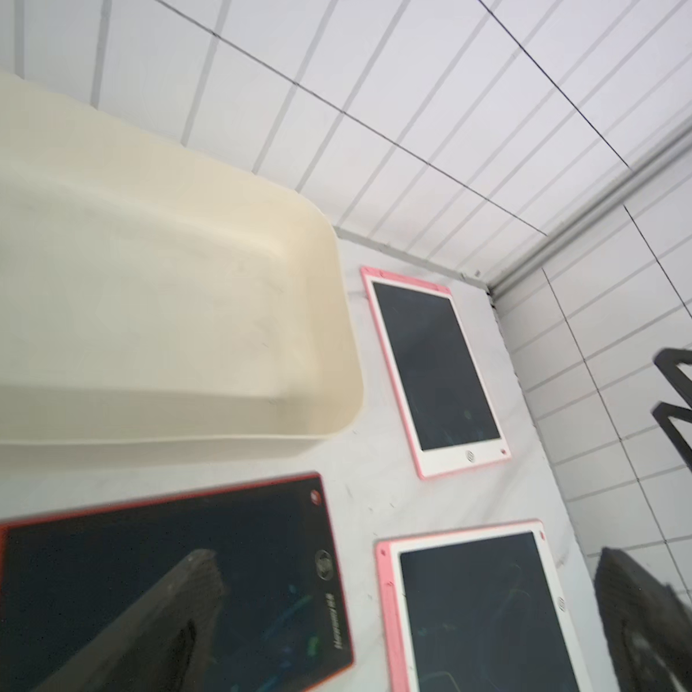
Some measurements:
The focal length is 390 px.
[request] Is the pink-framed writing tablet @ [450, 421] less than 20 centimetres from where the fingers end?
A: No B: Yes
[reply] A
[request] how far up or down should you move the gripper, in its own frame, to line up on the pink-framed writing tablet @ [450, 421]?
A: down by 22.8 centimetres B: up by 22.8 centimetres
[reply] A
